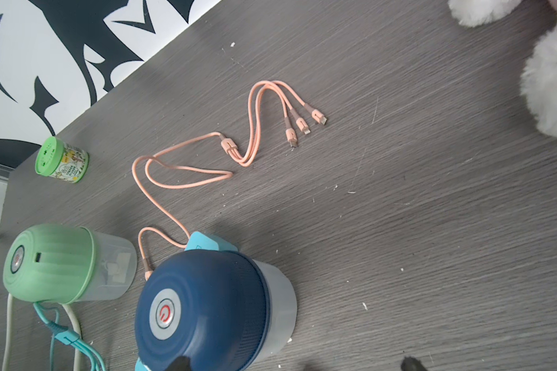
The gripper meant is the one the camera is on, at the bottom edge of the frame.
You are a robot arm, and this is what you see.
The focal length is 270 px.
<question>How much reach is still needed along the approach axis to get level with the mint green grinder at pixel <67, 265>?</question>
<answer>18.2 cm</answer>
<question>Does the end effector have to travel left to line up with the mint green grinder at pixel <67, 265>? Answer yes or no.</question>
<answer>yes</answer>
